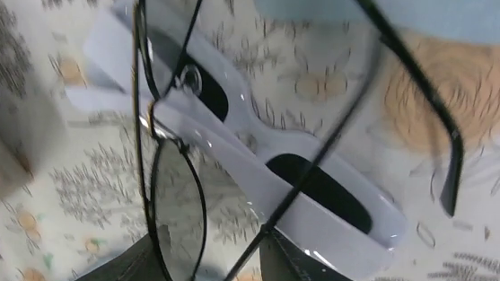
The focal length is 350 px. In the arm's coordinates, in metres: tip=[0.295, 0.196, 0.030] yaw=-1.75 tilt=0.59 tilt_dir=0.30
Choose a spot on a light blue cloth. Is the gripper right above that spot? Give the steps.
Light blue cloth: at (449, 4)
Going straight down, the gripper lands at: (225, 217)
Offset right in the picture ≈ 0.077 m
Offset up in the picture ≈ 0.087 m
Picture right, in the arm's axes = (cos(yaw), sin(yaw)) = (cos(-1.75), sin(-1.75)) = (-0.178, -0.984)
Picture up, in the arm's axes = (-sin(yaw), cos(yaw)) = (0.984, -0.178)
Move = offset right × picture right + offset up × picture up = 0.077 × (-0.178, -0.984) + 0.087 × (0.984, -0.178) = (0.072, -0.091) m
New position = tip + move = (0.295, 0.196) + (0.072, -0.091) = (0.367, 0.105) m
Length of the move = √(0.072² + (-0.091)²) = 0.116 m
Lined up (within 0.02 m)? 0.116 ≥ 0.02, so no
